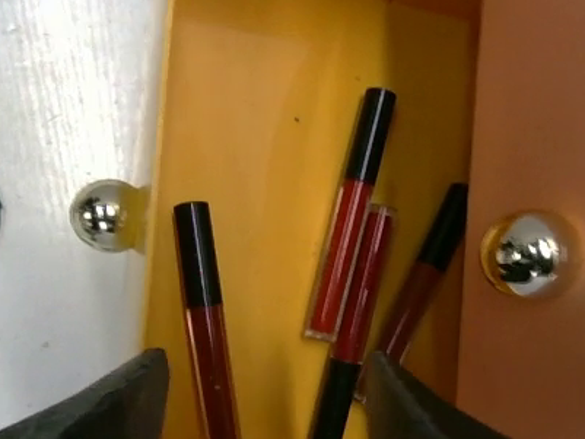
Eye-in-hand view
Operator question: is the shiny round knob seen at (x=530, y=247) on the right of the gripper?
Yes
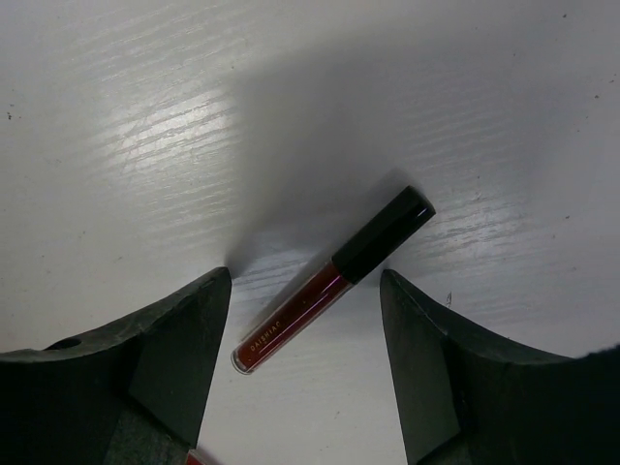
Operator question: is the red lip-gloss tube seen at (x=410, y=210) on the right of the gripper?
Yes
